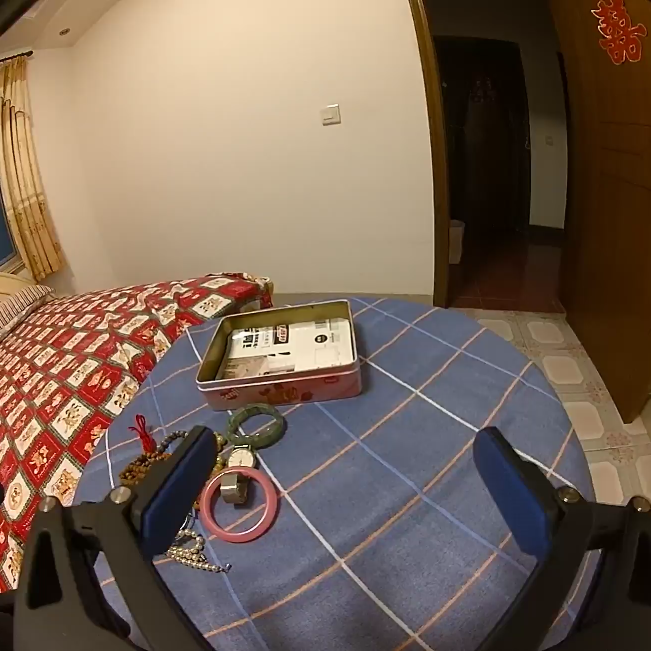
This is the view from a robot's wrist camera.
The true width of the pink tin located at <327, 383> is 21.6 cm.
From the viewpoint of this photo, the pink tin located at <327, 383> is 34.3 cm away.
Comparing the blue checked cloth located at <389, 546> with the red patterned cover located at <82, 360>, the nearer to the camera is the blue checked cloth.
